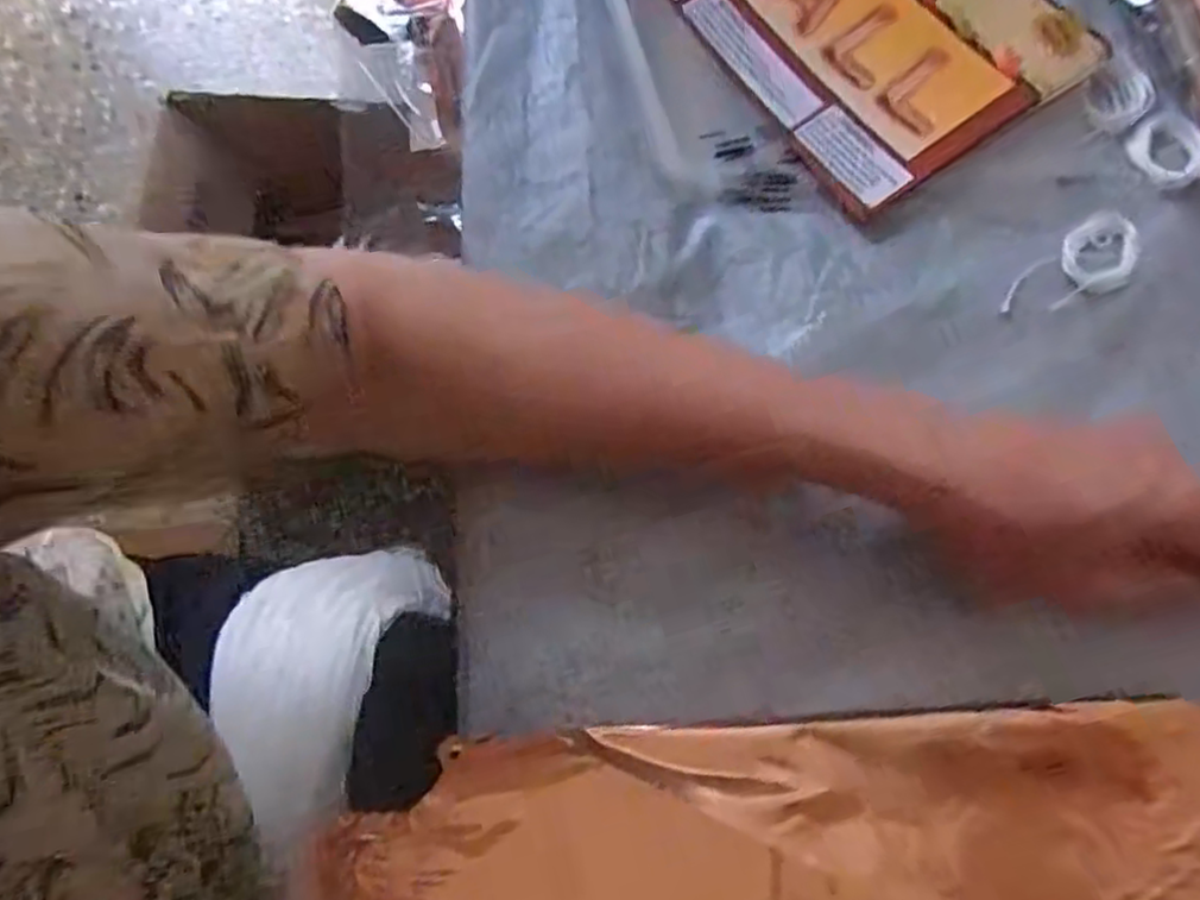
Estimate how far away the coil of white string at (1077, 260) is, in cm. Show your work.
Opposite edges: (1002, 317), (1121, 214)
True size ≈ 7.5 cm
Size in the image = √((1121 − 1002)² + (317 − 214)²) = 157 px
Focal length ≈ 780 px
Distance from the camera = focal length × true size / size in the image = 780 × 7.5 / 157 = 37.3 cm
